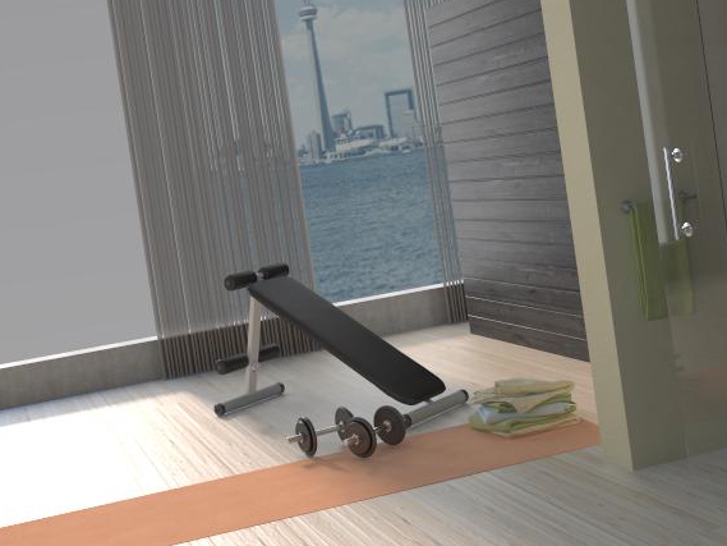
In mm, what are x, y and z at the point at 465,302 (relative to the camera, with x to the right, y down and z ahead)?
(720, 204, 8130)

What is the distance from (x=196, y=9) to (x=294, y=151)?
1141mm

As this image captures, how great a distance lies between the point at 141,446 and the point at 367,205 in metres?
31.8

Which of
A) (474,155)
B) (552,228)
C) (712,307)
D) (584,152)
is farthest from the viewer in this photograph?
(474,155)

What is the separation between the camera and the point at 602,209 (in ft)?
13.6

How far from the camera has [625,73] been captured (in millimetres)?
4159

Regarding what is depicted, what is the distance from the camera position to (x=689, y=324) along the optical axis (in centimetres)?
380

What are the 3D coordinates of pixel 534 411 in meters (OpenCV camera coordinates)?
(0.72, 0.58, 4.91)

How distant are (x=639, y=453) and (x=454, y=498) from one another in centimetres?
70

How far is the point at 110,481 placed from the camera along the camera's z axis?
16.6 feet

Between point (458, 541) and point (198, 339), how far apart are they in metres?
3.97

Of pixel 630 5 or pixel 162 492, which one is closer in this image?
pixel 630 5

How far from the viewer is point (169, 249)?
288 inches

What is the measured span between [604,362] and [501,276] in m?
2.71

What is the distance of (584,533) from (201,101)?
14.9 ft

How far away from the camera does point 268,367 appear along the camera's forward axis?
7.31 m

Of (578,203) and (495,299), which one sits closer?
(578,203)

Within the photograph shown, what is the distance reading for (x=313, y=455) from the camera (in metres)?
5.03

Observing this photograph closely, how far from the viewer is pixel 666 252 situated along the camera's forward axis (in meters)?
3.85

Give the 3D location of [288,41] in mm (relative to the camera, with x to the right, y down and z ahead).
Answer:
(-2482, -7635, 36950)

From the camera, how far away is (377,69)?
36563mm

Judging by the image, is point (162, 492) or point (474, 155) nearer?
point (162, 492)

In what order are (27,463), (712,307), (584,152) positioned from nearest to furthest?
(712,307) < (584,152) < (27,463)
